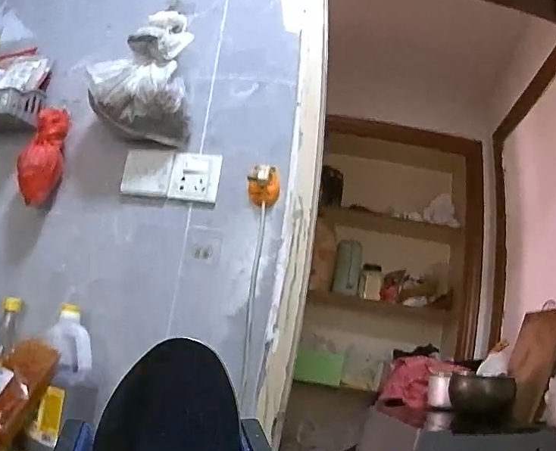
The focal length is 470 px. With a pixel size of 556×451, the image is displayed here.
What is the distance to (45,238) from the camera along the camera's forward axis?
0.774m

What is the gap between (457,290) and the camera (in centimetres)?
203.4

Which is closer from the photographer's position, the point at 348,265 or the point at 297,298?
the point at 297,298

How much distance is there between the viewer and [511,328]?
1.636m

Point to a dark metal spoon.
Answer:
(167, 449)

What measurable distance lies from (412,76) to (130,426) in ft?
7.568

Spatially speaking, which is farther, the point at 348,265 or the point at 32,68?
the point at 348,265

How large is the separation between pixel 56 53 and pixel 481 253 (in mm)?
1832

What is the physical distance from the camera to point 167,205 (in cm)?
78.4

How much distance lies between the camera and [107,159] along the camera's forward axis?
2.667 ft

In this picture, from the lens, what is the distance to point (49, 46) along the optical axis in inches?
35.60

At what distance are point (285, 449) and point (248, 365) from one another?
1284mm

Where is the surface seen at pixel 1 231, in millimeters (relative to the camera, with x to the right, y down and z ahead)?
(-524, -3, 782)

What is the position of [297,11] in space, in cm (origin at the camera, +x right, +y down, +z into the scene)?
(6.3, -44.4, 90.2)

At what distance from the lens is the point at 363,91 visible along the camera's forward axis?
7.303 feet

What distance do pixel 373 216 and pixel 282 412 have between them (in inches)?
58.93

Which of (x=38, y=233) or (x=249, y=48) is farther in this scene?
(x=249, y=48)

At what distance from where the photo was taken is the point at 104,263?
0.758 m
